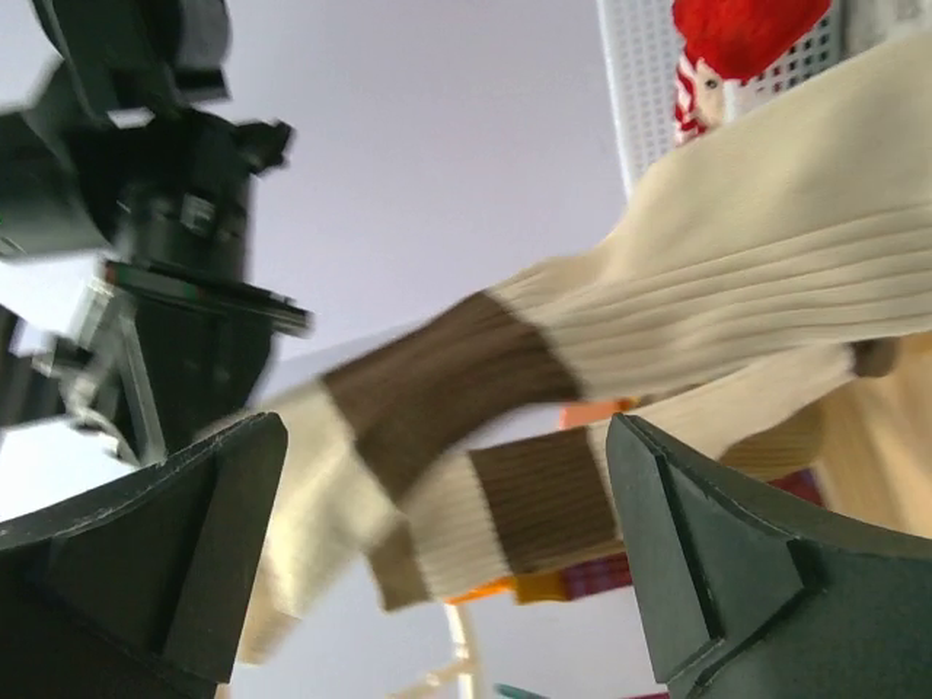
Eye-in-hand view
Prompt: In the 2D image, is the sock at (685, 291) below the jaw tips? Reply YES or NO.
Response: NO.

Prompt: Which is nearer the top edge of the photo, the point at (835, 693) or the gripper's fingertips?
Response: The gripper's fingertips are closer to the top edge than the point at (835, 693).

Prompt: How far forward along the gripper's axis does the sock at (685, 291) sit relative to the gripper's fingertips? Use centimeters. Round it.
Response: 5 cm along the approach axis.

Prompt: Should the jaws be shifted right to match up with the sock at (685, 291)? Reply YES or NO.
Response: YES

